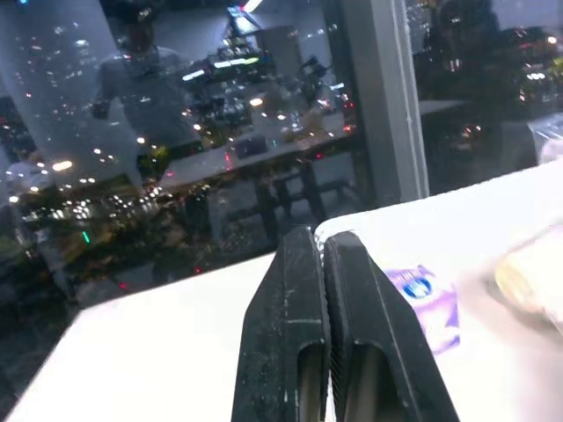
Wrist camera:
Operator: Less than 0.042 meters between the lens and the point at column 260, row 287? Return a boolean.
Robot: false
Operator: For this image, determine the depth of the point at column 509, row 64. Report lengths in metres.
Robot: approx. 0.885 meters
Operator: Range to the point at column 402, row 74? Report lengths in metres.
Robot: approx. 0.767 meters
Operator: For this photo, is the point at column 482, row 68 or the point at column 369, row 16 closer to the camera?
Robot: the point at column 369, row 16
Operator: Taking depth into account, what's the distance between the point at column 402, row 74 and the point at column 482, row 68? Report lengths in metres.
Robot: approx. 0.264 meters
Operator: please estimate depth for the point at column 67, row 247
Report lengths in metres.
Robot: approx. 0.873 meters
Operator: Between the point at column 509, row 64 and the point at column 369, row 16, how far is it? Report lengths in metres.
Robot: approx. 0.428 meters
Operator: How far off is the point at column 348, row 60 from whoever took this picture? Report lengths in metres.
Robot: approx. 0.828 meters
